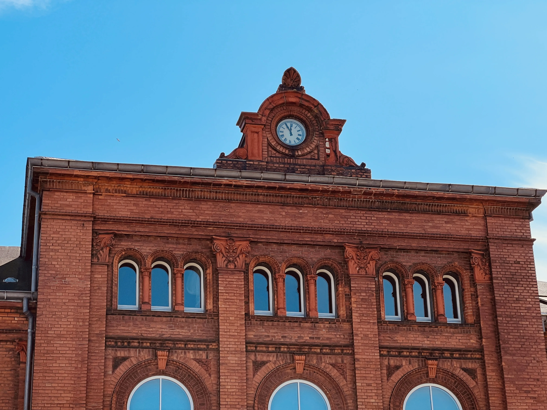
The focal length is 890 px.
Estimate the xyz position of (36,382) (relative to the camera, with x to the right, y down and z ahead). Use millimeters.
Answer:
(-5547, 4148, 20797)

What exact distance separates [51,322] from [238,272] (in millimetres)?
4892

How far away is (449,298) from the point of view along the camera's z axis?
24.7 m

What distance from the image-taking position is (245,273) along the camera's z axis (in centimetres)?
2331

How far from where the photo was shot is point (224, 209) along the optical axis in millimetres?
23672

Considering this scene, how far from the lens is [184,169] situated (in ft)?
76.6

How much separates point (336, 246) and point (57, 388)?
814cm

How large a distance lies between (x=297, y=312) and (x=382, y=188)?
413 cm

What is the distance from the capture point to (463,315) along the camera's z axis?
24.4m

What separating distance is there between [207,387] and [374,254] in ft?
18.9

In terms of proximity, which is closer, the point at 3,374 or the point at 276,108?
the point at 3,374

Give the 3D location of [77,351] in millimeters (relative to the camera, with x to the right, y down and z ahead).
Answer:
(-4693, 3517, 21297)

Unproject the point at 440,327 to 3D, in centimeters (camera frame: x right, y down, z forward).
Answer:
(449, 329, 2389)

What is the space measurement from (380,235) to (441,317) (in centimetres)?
275

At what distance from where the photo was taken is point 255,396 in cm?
2220

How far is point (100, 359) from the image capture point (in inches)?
846

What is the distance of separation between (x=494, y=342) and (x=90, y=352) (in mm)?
10660

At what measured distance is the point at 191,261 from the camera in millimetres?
23312

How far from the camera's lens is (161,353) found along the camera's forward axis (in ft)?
71.9
